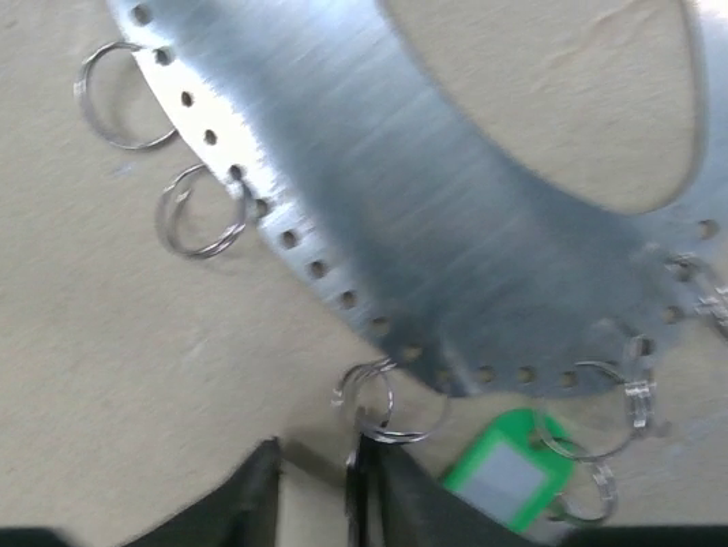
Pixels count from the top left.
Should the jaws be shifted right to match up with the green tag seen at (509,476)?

yes

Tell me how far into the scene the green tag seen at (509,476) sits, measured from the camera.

14.5 centimeters

